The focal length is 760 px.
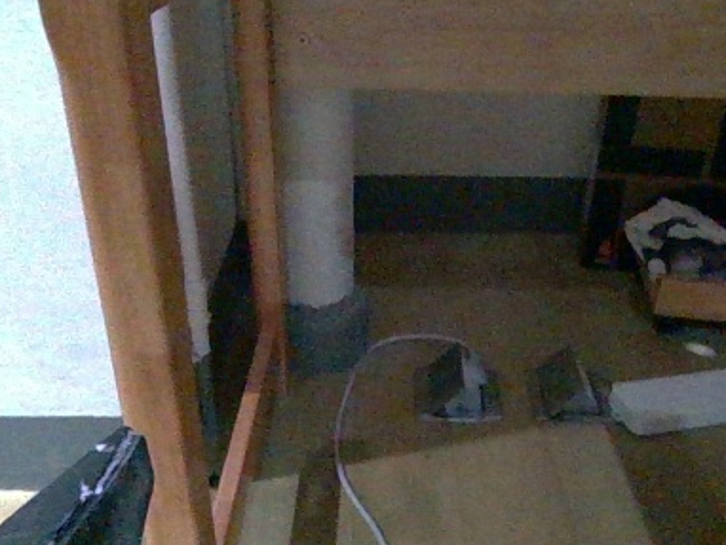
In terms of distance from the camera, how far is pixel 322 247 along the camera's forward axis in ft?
3.319

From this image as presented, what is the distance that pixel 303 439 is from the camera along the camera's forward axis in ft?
3.034

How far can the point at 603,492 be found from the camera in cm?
85.0

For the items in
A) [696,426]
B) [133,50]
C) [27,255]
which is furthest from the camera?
[696,426]

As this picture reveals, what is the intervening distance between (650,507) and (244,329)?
0.535m

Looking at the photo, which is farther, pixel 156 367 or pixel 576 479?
pixel 576 479

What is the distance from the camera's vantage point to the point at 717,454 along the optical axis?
900 millimetres

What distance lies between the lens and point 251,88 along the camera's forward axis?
32.32 inches

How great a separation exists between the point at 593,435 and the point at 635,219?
429 millimetres

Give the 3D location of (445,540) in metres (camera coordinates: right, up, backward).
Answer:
(0.088, -0.284, -0.790)

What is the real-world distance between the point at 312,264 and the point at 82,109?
663 millimetres

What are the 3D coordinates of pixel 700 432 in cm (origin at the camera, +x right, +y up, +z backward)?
(42.9, -20.3, -93.7)

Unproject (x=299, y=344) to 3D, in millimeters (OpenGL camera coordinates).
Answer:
(-86, -99, -1040)

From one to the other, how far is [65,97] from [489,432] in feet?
2.318

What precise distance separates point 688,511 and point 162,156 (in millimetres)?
708

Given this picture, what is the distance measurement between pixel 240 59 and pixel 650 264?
0.699 metres

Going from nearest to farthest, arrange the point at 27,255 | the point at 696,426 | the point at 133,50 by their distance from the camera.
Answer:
1. the point at 133,50
2. the point at 27,255
3. the point at 696,426

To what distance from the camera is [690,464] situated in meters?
0.888

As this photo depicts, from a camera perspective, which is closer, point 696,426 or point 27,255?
point 27,255

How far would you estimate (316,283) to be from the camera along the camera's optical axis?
1036 mm

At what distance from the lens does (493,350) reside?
42.97 inches

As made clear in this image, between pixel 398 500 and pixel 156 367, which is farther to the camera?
pixel 398 500

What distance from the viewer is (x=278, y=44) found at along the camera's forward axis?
87.7 centimetres
